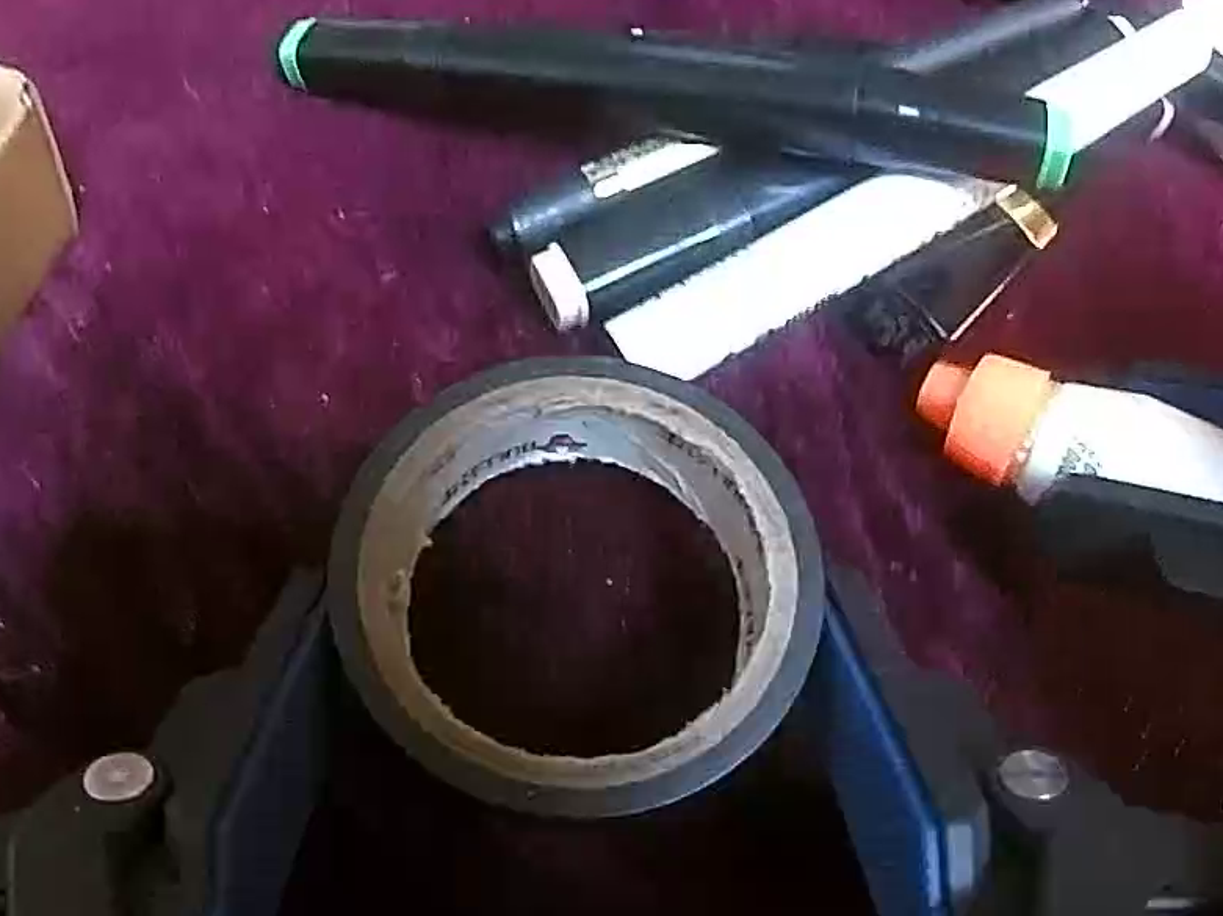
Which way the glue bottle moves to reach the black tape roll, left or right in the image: left.
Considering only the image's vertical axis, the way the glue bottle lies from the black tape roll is up.
